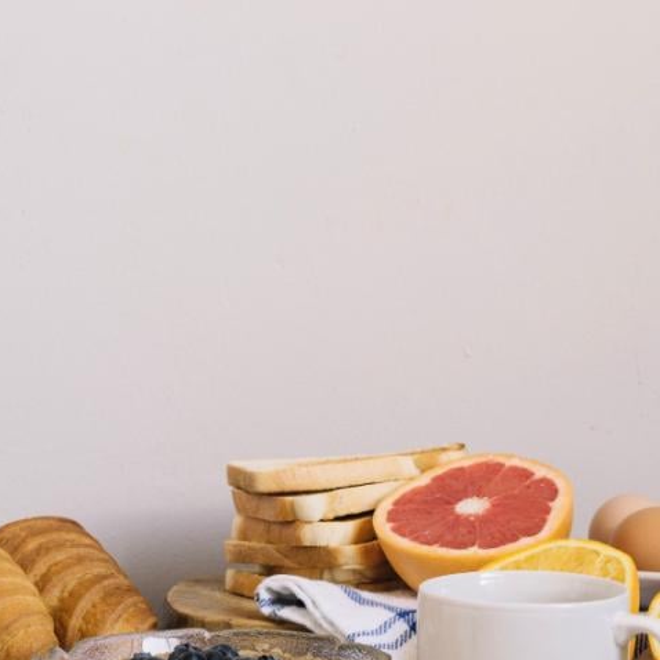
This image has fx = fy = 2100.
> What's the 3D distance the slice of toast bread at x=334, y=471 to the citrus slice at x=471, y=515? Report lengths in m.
Approximately 0.08 meters.
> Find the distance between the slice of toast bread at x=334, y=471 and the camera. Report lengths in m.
Approximately 1.16 meters.
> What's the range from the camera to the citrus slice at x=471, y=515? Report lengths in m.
Approximately 1.13 meters.
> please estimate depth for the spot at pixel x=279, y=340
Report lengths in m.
Approximately 1.31 meters.
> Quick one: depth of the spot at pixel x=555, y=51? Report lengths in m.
Approximately 1.30 meters.
